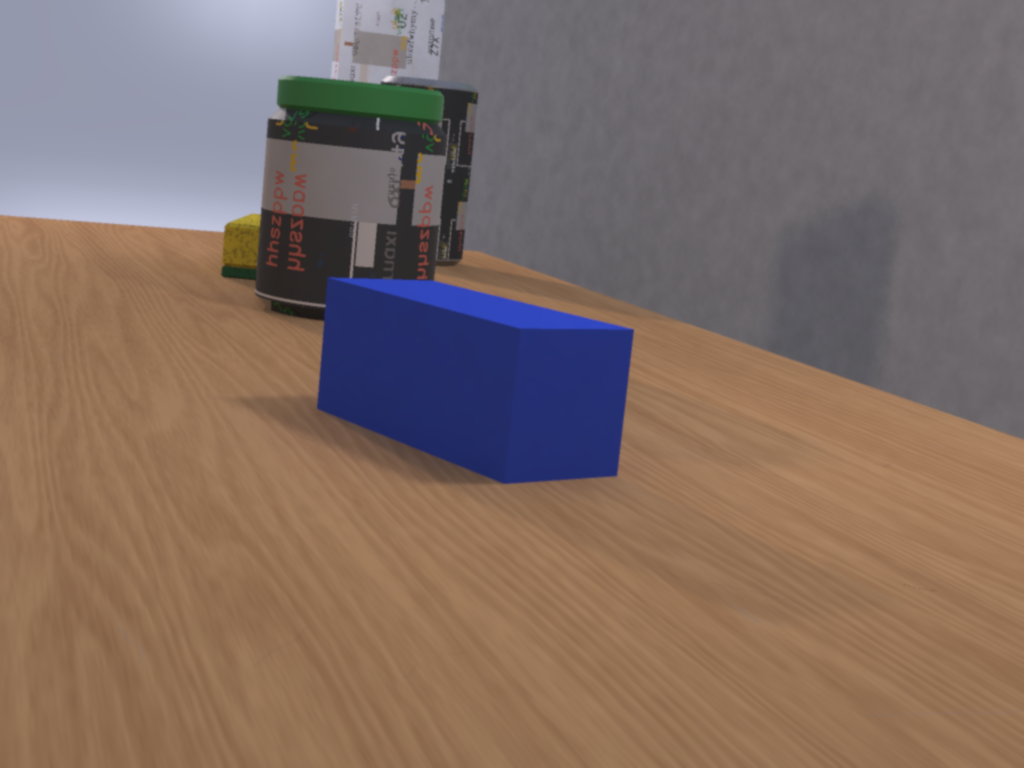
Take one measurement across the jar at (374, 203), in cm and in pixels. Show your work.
Actual size: about 8.2 cm
Opposite edges: (262, 193), (440, 210)
Apparent size = sqrt((440 - 262)^2 + (210 - 193)^2) = 179 px
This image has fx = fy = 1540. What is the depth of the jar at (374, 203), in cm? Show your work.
Distance = focal length * actual size / apparent size = 1540 * 8.2 / 179 = 70.5 cm
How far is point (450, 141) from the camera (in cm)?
101.3
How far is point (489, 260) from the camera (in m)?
1.121
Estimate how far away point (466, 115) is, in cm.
101.9
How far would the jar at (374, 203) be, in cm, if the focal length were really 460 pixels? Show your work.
Distance = focal length * actual size / apparent size = 460 * 8.2 / 179 = 21.1 cm
